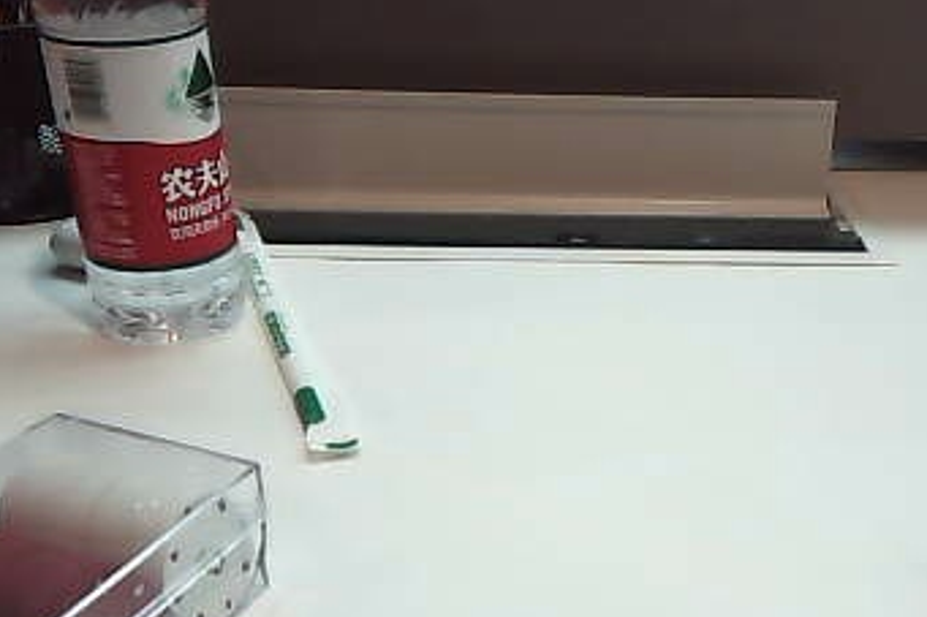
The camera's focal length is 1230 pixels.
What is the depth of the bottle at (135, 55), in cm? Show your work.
Actual size ≈ 6.3 cm
Edge pixels: (47, 74), (209, 40)
Apparent size = sqrt((209 - 47)^2 + (74 - 40)^2) = 166 px
Depth = focal length * actual size / apparent size = 1230 * 6.3 / 166 = 46.7 cm
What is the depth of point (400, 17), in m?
0.69
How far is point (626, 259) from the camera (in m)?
0.62
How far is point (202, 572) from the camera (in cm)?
34.5
